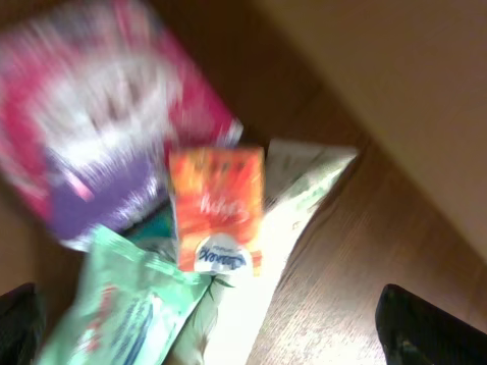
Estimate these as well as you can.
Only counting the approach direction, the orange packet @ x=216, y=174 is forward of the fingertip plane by 9 centimetres.
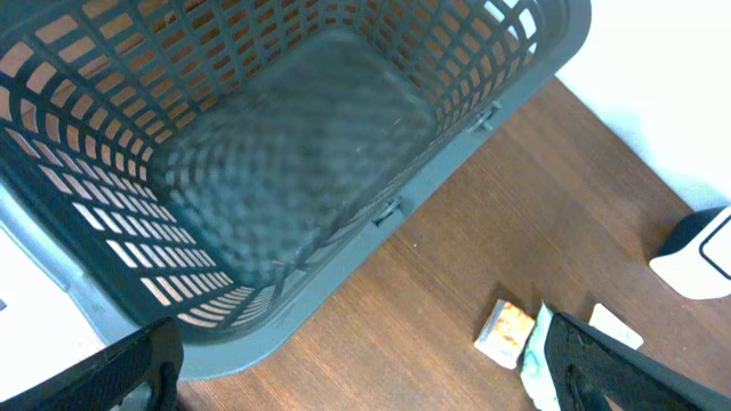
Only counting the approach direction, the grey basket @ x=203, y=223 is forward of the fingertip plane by 33 centimetres.
